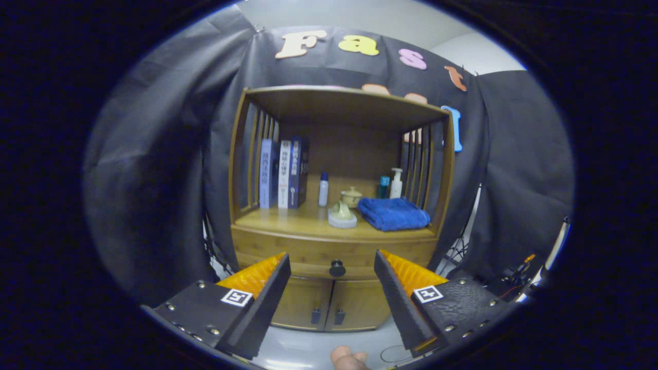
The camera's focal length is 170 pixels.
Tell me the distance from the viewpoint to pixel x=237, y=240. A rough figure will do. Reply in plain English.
The camera is 14 inches from pixel x=237, y=240.
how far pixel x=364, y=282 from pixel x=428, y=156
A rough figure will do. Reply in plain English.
Somewhere around 18 inches.
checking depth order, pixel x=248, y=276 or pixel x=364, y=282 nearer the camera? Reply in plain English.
I'd say pixel x=248, y=276.
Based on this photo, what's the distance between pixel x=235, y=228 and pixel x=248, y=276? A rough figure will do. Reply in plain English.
It comes to 12 inches.
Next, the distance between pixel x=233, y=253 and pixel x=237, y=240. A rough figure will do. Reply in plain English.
Estimated: 20 inches.
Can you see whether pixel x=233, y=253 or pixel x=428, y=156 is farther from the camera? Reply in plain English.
Pixel x=233, y=253 lies farther out.
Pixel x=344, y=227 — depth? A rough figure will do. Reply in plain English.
Roughly 16 inches.
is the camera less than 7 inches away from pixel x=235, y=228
No
